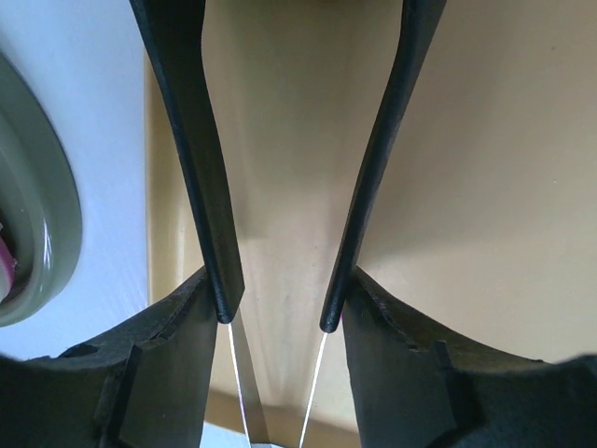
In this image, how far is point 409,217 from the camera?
13.9cm

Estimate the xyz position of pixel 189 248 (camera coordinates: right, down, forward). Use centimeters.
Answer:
(-4.4, 1.0, 16.2)

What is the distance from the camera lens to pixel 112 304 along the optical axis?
191mm

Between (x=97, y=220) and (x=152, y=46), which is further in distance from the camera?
(x=97, y=220)

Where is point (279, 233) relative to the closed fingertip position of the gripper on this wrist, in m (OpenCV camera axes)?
(-0.001, -0.013, 0.002)

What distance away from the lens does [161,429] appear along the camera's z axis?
0.075 m

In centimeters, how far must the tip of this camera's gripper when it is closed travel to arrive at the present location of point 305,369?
6.4

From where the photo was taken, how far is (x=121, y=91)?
0.442 ft

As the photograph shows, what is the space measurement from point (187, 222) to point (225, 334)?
2.34 inches

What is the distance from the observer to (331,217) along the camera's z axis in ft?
0.473

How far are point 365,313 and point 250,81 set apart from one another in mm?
77

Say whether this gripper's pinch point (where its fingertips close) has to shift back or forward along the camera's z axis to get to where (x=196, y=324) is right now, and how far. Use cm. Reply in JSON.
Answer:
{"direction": "back", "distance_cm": 4.6}

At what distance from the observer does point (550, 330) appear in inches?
5.98

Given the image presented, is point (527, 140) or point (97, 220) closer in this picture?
point (527, 140)

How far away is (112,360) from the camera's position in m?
0.060

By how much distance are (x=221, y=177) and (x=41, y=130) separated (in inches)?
3.14

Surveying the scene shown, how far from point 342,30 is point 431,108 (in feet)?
0.112

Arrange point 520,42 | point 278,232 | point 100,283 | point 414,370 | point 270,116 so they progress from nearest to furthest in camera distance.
point 414,370
point 520,42
point 270,116
point 278,232
point 100,283

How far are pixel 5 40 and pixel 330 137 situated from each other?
116mm

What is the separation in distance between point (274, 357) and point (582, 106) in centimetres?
15.0

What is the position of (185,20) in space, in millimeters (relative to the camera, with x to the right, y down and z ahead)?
(-27, -49, 96)

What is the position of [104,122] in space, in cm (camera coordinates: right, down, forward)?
(-7.0, -3.6, 14.2)

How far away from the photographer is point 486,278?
0.479 feet

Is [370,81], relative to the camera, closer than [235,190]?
Yes

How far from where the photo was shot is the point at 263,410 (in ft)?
0.682

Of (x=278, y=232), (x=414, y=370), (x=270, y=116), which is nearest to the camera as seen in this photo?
(x=414, y=370)

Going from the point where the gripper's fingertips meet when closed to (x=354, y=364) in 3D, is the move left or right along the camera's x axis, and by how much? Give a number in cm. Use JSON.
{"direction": "right", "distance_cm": 2.3}
